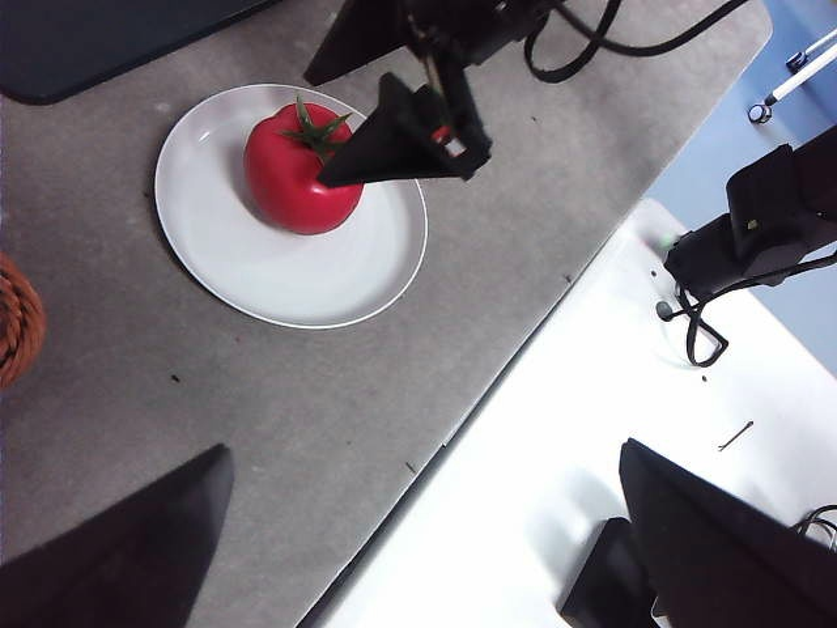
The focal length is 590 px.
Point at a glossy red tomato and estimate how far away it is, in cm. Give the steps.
Position in the image: (301, 170)
Edge pixels: (290, 104), (313, 234)
Size in pixels = √((313 - 290)² + (234 - 104)²) = 132 px
Actual size ≈ 8.2 cm
Distance from the camera = focal length · actual size / size in pixels = 590 · 8.2 / 132 = 36.7 cm
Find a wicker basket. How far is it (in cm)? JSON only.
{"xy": [12, 321], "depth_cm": 27.6}
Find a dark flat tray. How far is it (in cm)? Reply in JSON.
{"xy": [79, 39], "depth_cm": 39.5}
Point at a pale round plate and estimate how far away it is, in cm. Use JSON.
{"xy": [288, 267], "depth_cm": 40.6}
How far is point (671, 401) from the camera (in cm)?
51.5
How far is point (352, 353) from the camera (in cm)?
40.9
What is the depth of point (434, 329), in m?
0.442
